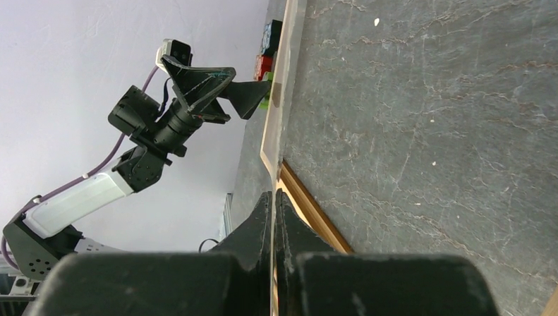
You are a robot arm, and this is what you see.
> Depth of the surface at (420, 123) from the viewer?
0.194 m
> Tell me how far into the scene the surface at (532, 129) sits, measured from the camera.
0.130 m
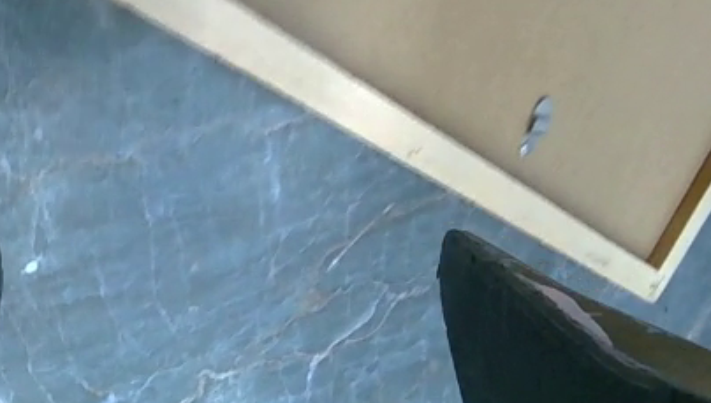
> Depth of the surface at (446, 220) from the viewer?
0.307 m
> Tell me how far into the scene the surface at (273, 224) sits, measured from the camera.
0.252 m
